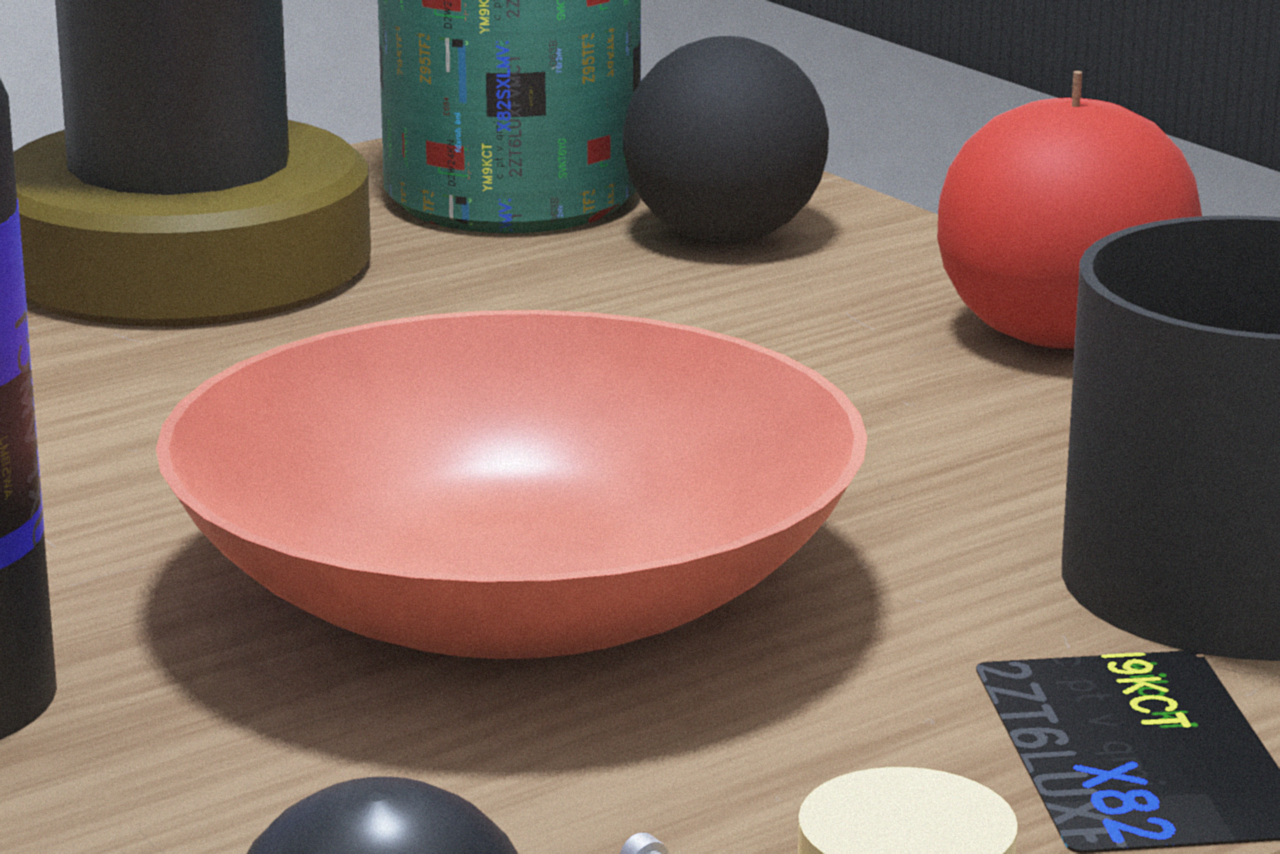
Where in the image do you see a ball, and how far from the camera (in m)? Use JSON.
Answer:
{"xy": [726, 139], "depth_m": 0.925}

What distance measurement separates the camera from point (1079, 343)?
702 millimetres

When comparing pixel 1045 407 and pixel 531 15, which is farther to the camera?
pixel 531 15

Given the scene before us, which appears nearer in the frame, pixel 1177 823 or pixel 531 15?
pixel 1177 823

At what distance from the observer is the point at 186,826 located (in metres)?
0.62

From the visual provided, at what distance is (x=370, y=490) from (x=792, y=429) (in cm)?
10.9

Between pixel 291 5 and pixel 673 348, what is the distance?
4.11m

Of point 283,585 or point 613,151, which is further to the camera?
point 613,151

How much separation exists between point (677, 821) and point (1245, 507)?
155 mm

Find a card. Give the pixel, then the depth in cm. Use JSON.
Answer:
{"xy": [1137, 750], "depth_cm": 64.5}

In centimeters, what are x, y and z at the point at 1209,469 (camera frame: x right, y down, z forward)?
(13.0, 1.0, 67.3)

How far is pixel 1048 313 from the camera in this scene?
84.7 centimetres

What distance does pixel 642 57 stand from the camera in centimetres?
450.1

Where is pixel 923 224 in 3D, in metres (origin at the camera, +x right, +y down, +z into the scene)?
(0.094, -0.067, 0.984)

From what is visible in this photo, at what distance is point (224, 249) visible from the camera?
883 millimetres

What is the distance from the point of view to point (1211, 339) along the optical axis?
66.2 centimetres

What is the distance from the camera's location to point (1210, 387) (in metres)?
0.67

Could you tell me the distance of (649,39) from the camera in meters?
4.60

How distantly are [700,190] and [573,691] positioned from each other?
11.59 inches
